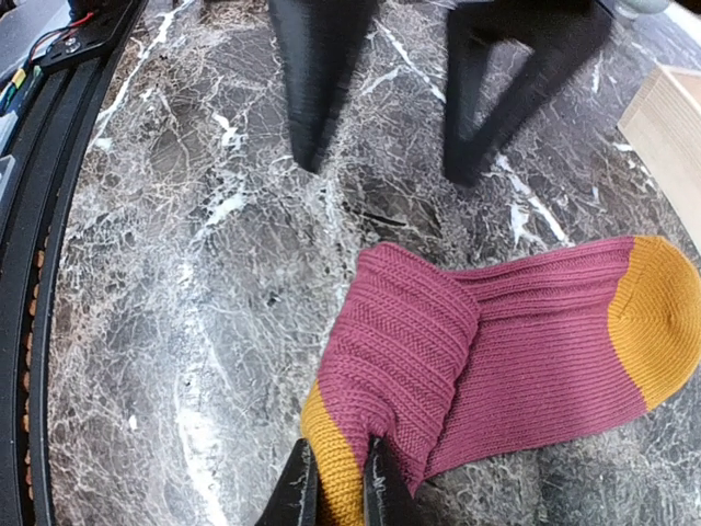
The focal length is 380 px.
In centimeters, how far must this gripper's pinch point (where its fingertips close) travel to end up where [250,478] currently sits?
3.4

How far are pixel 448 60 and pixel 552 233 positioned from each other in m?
0.084

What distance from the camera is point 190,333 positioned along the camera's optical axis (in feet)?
0.408

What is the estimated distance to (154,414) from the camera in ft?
0.363

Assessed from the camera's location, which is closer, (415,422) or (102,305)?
(415,422)

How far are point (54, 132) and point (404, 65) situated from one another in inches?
8.57

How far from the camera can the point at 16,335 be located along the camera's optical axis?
0.119m

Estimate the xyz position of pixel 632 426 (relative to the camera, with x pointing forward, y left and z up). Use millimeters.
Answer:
(107, -115, -64)

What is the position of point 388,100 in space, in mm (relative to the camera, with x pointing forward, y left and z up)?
(180, -25, 84)

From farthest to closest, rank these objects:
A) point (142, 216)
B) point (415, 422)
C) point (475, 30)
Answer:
point (142, 216), point (475, 30), point (415, 422)

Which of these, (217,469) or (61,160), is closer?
(217,469)

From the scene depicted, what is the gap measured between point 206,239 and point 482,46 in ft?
0.432

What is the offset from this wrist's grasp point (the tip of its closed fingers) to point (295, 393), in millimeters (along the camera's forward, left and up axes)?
(22, 15, 10)

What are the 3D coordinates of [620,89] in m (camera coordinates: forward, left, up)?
(0.205, -0.209, 0.130)

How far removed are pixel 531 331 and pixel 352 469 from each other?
3.23 inches

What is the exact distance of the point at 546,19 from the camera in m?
0.085

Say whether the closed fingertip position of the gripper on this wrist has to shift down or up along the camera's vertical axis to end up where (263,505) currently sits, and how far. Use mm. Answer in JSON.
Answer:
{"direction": "down", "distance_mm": 24}

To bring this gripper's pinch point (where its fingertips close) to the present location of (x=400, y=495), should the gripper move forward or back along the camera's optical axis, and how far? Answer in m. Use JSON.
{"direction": "back", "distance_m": 0.028}

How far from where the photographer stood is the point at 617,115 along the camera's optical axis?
18.9cm

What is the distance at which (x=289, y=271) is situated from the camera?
5.35 inches

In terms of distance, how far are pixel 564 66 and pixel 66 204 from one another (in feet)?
0.702

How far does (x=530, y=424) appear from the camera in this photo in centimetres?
10.6

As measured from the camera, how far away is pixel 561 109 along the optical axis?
0.186 m

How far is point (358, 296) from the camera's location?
108 mm

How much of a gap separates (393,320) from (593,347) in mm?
82

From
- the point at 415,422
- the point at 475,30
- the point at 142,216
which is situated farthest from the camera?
the point at 142,216

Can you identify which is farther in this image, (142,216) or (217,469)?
(142,216)
